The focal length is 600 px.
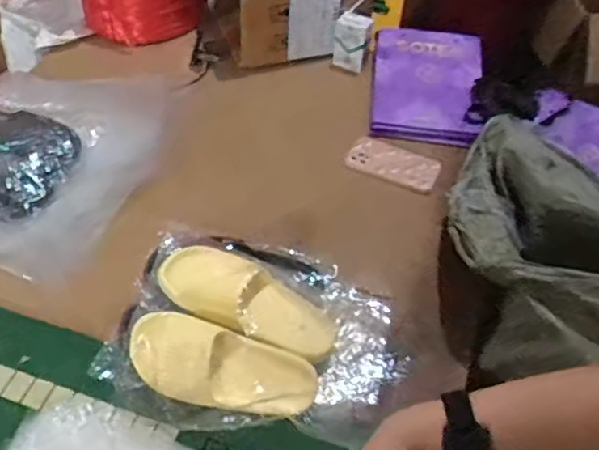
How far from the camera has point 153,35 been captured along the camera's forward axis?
48.53 inches

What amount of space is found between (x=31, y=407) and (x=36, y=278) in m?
0.210

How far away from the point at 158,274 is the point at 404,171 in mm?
465

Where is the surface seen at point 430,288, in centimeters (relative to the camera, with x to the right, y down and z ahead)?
(23.2, 11.3, 107.6)

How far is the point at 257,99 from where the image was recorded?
1.138 metres

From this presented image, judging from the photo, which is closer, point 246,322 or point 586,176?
point 246,322

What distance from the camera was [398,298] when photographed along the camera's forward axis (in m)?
1.136

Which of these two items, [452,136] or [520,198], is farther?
[452,136]

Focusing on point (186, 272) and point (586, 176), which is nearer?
point (186, 272)

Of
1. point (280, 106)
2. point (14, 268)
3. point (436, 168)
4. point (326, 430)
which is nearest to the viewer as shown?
point (326, 430)

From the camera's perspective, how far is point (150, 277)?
0.807 meters

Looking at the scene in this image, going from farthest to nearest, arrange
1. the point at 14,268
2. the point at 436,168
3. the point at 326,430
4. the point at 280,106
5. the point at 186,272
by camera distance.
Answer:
the point at 280,106, the point at 436,168, the point at 14,268, the point at 186,272, the point at 326,430

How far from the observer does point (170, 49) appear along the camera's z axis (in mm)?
1171

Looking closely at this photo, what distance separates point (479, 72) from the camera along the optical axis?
1.028 meters

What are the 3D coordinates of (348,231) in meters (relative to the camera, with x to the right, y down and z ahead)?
(0.091, 0.011, 1.122)

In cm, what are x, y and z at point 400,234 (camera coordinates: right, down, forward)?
(17.5, 1.6, 104.8)

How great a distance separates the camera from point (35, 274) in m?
0.887

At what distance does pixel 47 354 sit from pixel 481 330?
1.950 ft

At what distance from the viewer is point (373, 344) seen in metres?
0.832

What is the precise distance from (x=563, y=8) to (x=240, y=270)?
99.8cm

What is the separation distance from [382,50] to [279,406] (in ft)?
2.196

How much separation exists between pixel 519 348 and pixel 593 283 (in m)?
0.121

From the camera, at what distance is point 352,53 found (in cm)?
109.9
